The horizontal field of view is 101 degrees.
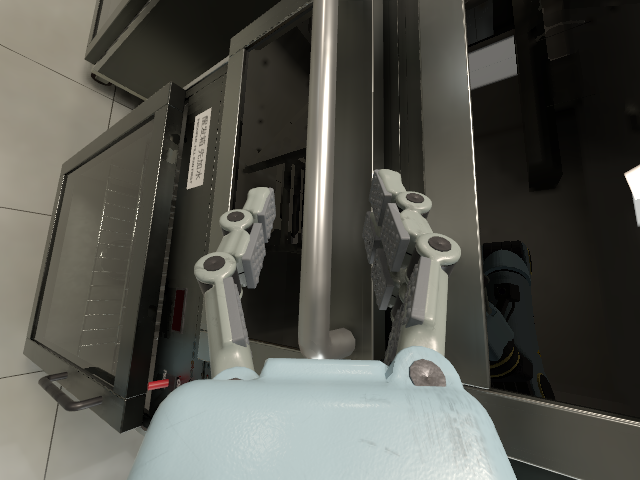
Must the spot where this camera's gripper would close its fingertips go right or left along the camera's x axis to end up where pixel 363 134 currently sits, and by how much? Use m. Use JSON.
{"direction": "right", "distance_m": 0.045}

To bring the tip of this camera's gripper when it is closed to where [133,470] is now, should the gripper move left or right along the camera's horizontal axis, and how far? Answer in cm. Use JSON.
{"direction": "left", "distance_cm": 3.1}

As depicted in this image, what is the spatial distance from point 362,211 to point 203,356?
29.4cm

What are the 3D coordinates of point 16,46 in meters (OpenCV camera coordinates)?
(-1.164, -0.742, 1.018)

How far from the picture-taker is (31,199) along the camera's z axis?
3.361 ft

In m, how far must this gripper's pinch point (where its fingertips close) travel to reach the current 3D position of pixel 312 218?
0.073

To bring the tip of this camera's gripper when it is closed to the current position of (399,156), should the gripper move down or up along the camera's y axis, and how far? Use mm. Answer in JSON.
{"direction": "up", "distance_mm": 74}

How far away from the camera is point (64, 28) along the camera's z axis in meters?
1.139

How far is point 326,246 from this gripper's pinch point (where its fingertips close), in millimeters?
73

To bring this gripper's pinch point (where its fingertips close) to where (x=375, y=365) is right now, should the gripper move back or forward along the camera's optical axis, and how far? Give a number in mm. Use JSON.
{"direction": "back", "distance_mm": 84}

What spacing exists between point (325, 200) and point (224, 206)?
0.225 metres

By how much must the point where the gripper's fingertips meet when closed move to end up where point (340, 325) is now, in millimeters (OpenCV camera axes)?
(19, 98, 111)

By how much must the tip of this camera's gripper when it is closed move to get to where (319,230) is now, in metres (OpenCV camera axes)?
(-0.001, 0.008, 0.070)

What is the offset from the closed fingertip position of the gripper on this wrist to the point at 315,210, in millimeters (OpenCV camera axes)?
(-4, -9, 73)

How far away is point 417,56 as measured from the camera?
29.3cm

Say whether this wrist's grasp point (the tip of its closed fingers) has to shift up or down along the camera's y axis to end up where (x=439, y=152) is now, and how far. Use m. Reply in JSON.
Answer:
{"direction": "up", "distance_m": 0.060}

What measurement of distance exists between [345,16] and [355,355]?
0.380 metres

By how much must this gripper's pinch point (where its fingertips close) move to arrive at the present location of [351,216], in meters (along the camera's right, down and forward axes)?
(0.031, -0.008, 0.124)

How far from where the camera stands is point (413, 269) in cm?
9.1

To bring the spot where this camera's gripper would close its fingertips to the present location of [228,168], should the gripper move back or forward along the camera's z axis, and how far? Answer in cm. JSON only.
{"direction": "forward", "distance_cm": 25.6}
